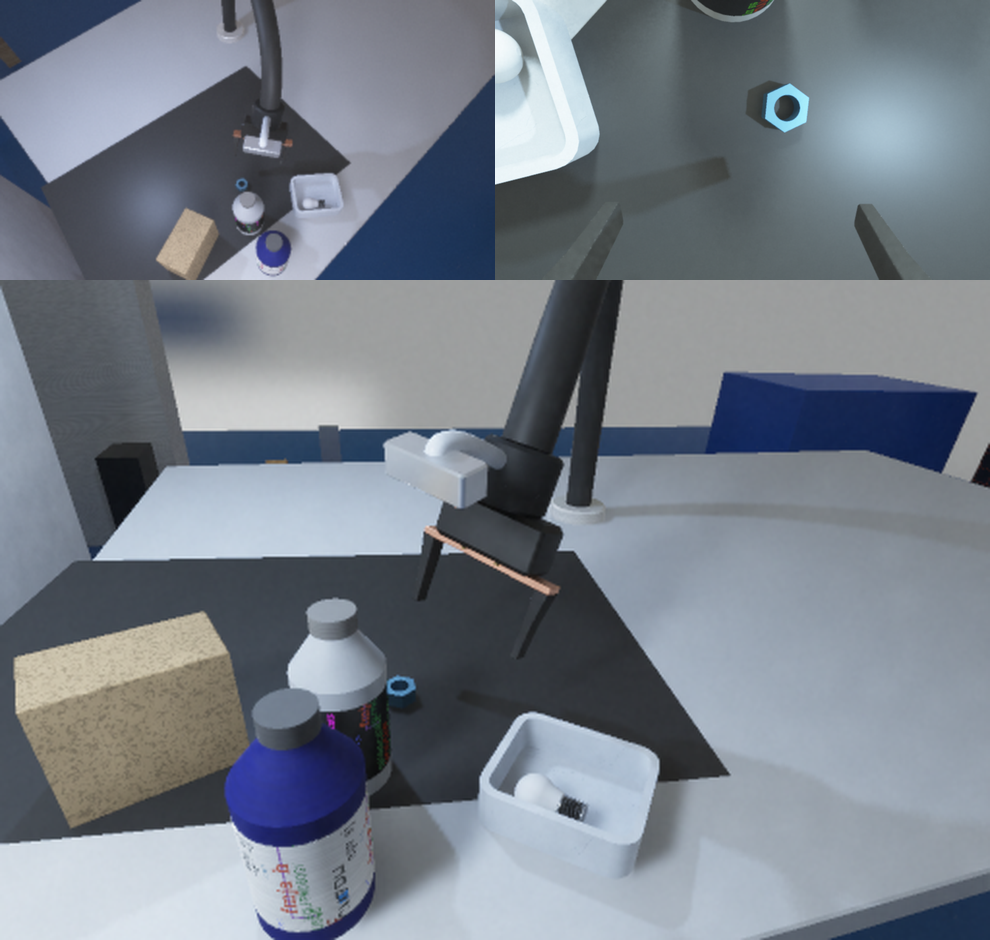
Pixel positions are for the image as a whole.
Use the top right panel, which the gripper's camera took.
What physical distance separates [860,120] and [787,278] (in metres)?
0.12

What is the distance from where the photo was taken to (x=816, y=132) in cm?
20.9

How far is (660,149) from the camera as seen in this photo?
0.20 meters

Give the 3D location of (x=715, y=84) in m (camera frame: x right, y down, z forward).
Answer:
(-0.017, -0.035, 0.197)

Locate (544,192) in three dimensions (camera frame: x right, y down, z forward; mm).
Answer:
(-122, 33, 194)

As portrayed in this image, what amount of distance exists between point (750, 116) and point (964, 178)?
163 mm

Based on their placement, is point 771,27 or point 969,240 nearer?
point 771,27

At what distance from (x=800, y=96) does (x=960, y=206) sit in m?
0.15

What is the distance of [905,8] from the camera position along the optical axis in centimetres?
20.5

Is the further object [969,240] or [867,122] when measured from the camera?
[969,240]

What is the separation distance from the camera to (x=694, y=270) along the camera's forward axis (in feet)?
0.70

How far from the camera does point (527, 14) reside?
151 mm

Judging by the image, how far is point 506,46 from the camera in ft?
0.52

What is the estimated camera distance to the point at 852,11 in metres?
0.20

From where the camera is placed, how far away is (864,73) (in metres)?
0.21

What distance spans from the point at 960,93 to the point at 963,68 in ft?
0.06
